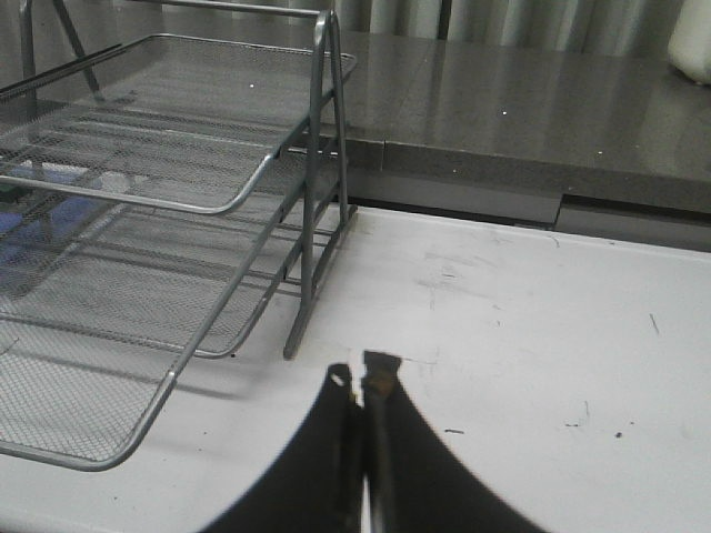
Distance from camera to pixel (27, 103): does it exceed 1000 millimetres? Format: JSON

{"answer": false}

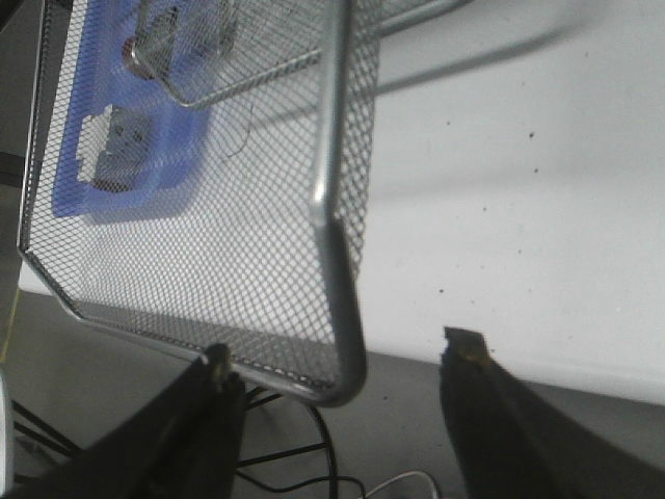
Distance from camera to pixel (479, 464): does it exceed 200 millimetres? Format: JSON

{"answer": false}

